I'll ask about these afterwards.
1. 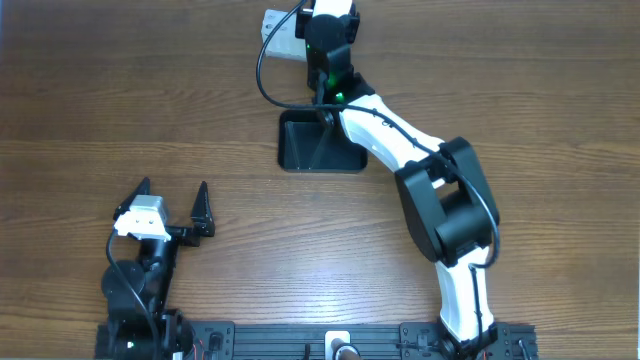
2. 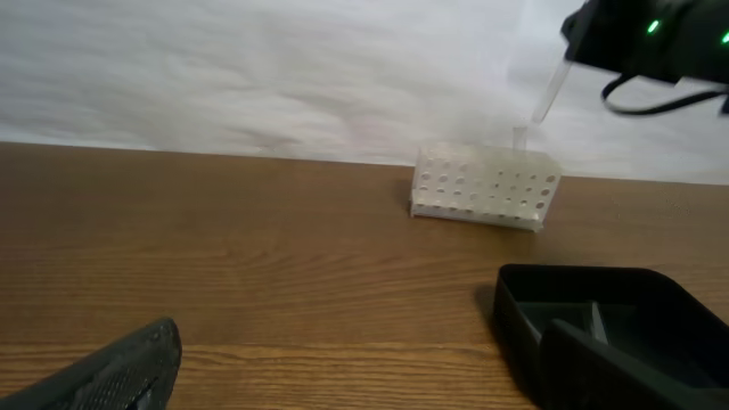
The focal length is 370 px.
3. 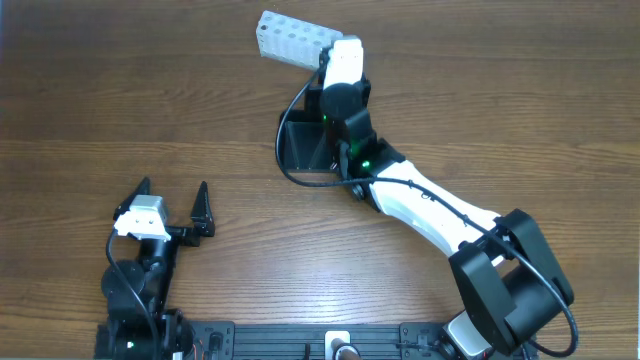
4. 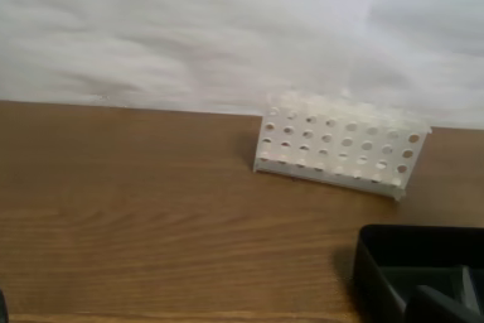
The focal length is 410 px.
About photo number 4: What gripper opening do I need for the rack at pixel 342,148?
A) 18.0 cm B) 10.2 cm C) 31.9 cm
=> B)
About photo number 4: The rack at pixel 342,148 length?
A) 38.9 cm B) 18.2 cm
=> B)
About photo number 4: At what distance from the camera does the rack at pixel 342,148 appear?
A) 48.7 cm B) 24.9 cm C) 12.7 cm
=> A)
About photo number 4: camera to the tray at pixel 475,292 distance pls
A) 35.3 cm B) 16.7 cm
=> A)
